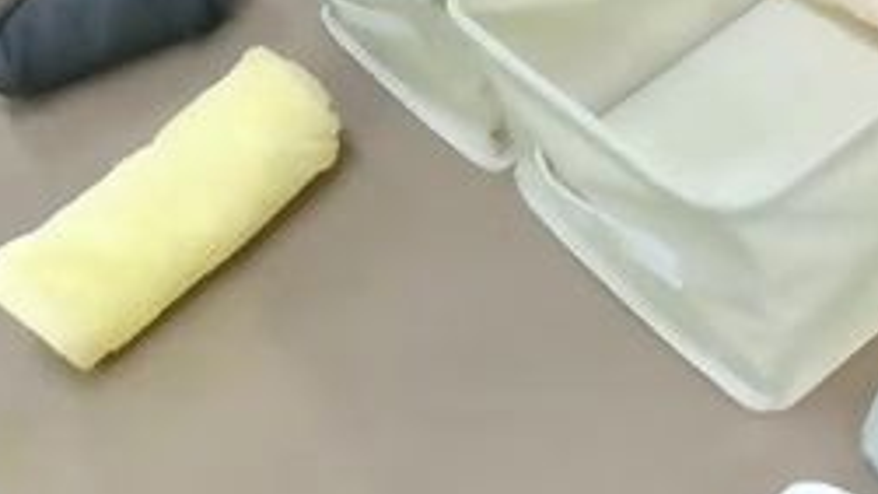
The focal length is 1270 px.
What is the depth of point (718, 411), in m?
0.583
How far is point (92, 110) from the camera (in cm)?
89.2
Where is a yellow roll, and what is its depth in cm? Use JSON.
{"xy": [176, 208], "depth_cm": 71.1}
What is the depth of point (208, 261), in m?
0.726
